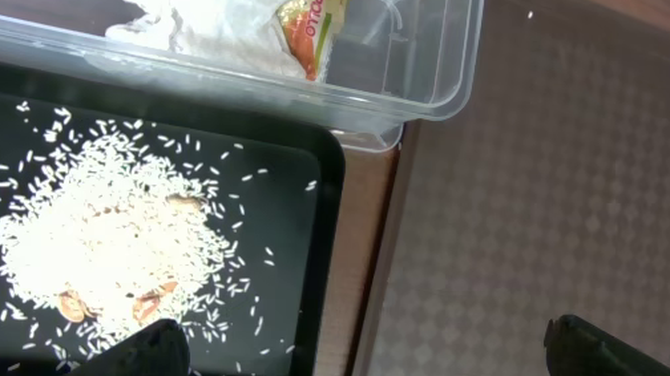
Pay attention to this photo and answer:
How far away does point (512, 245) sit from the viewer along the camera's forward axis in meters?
0.328

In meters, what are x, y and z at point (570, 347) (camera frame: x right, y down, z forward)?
(0.047, 0.032, 0.083)

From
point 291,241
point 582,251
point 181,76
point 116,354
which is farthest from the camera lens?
point 582,251

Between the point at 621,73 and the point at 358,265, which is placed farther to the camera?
the point at 621,73

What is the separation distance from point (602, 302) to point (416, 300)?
0.529 feet

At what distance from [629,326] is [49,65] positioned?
45.2cm

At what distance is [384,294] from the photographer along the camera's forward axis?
0.308 meters

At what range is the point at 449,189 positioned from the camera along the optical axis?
1.063 ft

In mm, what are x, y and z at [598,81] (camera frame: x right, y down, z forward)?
(227, -92, 355)

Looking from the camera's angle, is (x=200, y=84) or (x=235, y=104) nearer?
(x=200, y=84)

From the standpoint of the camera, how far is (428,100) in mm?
227

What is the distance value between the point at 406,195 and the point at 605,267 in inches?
7.16

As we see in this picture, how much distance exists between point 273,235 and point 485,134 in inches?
7.10

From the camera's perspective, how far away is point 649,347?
1.112 feet

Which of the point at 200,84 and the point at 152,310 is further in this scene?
the point at 152,310

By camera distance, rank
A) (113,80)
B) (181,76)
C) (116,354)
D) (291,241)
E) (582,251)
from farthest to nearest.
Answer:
(582,251) > (291,241) > (113,80) > (181,76) > (116,354)

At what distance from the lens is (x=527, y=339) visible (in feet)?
1.062

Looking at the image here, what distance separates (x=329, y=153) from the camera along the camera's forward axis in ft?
0.989

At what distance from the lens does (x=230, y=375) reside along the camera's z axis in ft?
0.944

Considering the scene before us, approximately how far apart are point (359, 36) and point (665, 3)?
0.298 meters

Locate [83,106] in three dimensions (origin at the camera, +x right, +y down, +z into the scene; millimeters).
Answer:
(-161, -52, 287)

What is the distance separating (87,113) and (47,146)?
0.031 metres

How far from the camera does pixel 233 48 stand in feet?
0.871
